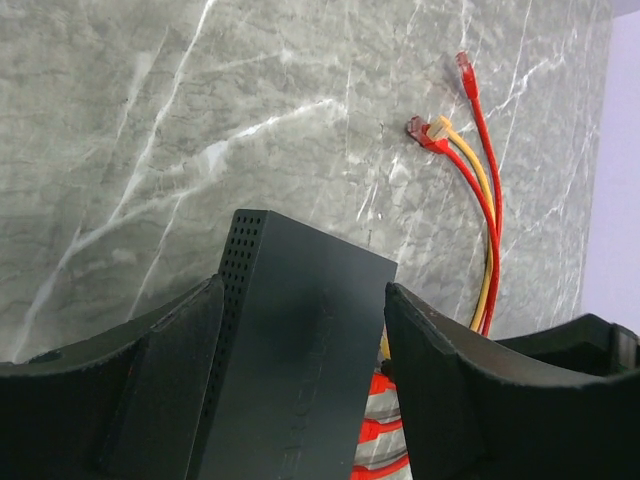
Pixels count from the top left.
State whether the fingertips appear to the right or left of the red connector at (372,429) in the image.
A) right
B) left
B)
The red connector won't move. To reach it, does the red plug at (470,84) go up or down in the image?
A) up
B) down
B)
Find the red plug in the image. Is the red connector to the right or left of it?
A) right
B) left
B)
